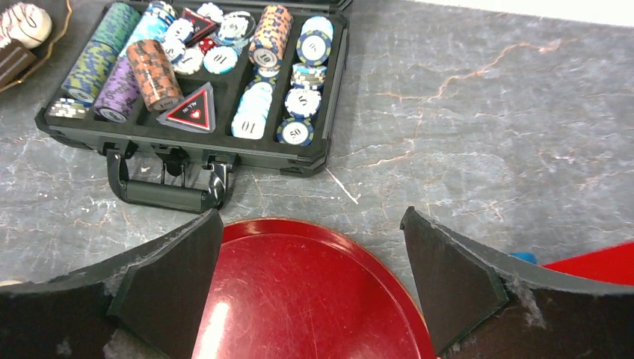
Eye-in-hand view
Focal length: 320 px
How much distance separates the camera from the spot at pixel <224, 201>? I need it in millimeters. about 342 mm
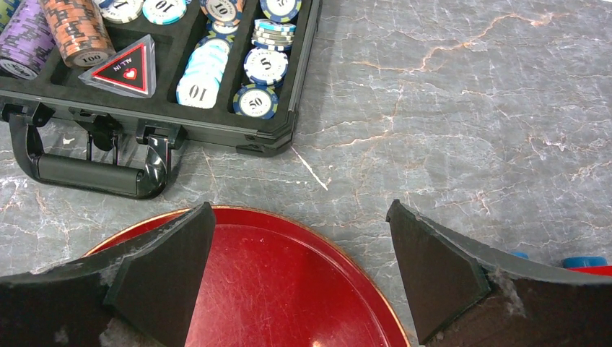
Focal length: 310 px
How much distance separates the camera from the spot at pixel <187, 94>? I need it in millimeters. about 272 mm
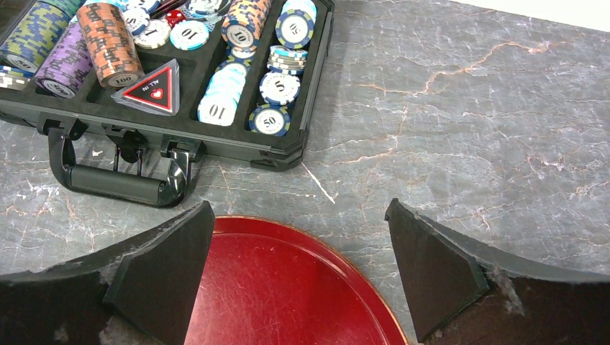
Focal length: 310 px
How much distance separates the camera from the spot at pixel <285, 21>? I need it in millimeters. about 327 mm
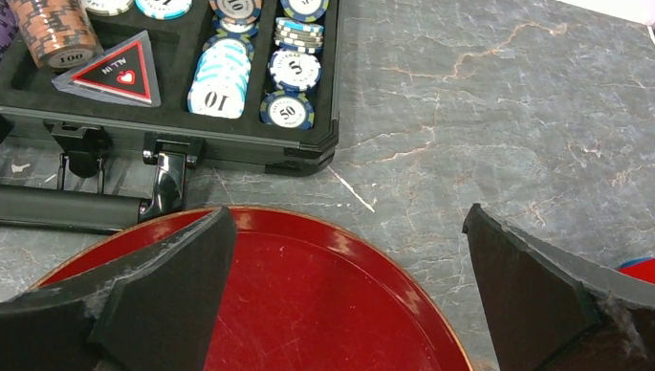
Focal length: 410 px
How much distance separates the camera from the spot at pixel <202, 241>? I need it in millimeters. about 120 mm
